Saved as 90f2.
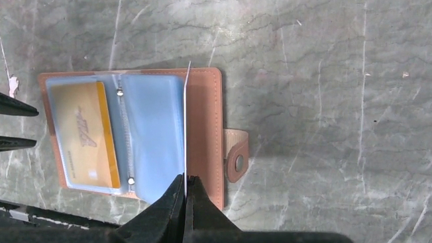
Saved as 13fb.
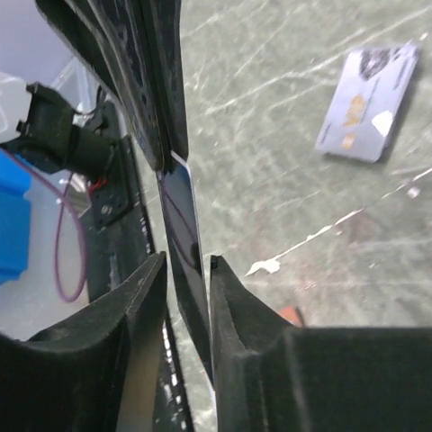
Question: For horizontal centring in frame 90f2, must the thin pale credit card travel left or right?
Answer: right

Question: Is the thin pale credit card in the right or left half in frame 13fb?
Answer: right

